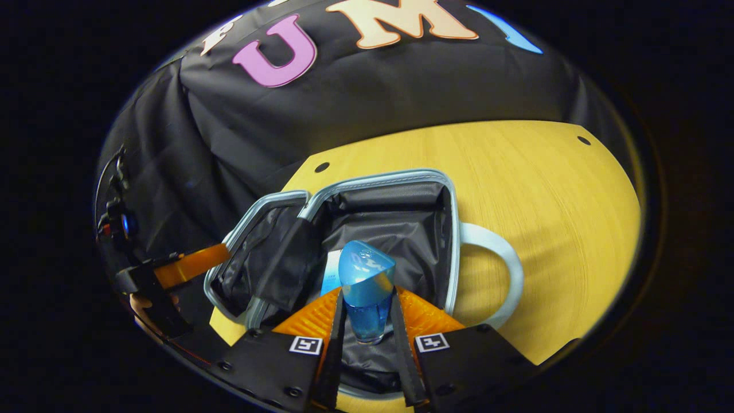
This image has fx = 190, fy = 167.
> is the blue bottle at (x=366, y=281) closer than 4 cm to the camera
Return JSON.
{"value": false}
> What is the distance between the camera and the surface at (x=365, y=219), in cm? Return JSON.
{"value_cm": 32.8}
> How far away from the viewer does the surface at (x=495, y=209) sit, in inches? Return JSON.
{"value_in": 9.9}
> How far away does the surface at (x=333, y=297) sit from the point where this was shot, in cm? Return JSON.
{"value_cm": 12.0}
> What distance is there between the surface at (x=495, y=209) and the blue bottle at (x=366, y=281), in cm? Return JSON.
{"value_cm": 26.8}
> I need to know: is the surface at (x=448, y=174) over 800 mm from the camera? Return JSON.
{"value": false}
